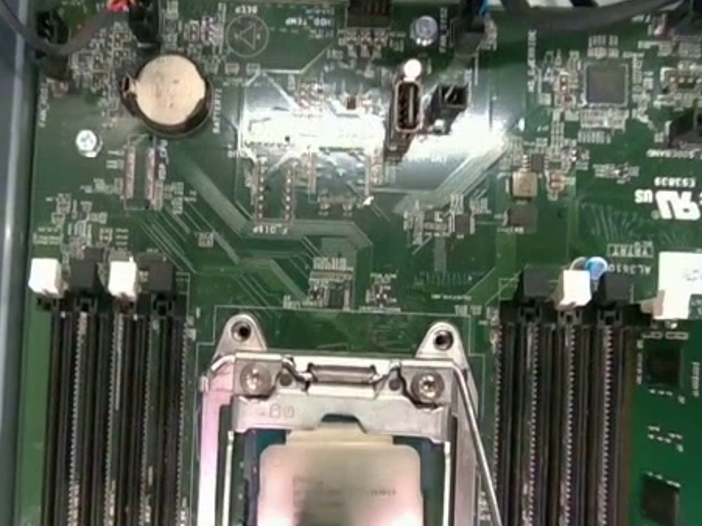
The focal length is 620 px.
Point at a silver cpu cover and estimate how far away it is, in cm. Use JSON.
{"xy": [340, 476], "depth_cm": 16.3}
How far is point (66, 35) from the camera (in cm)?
17.4
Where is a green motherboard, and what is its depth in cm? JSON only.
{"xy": [326, 209], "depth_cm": 17.4}
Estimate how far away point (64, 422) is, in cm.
17.0
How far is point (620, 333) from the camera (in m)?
0.164
